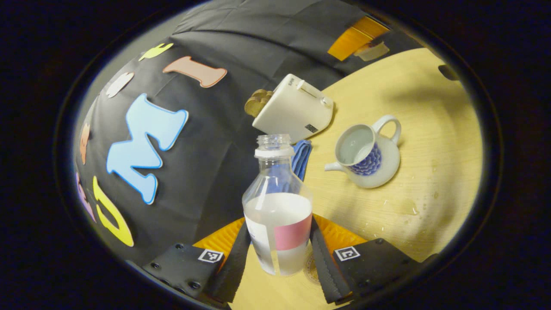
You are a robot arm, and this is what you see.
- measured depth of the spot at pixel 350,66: 0.41 metres
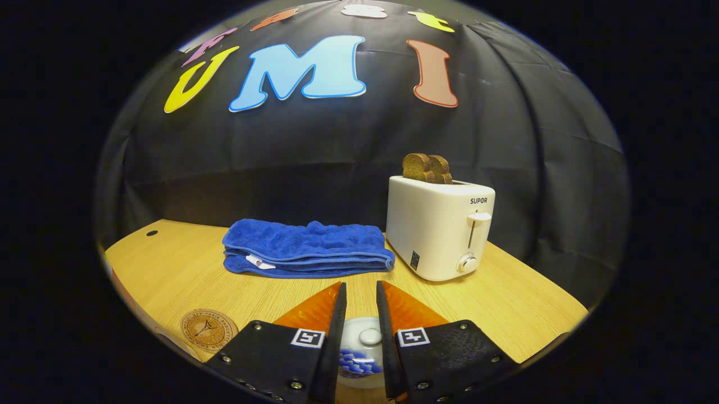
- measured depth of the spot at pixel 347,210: 0.43 metres
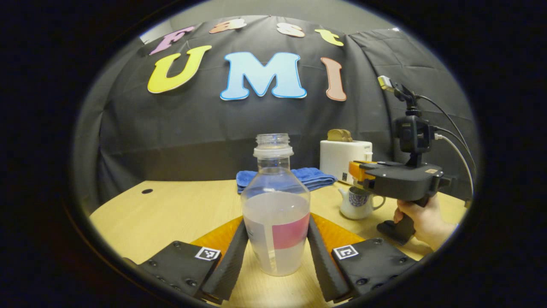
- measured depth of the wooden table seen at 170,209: 0.31 metres
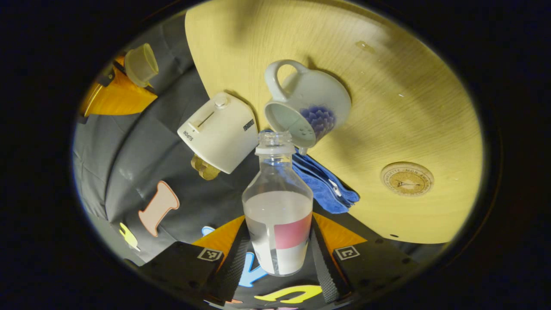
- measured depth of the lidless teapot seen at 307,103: 0.11 metres
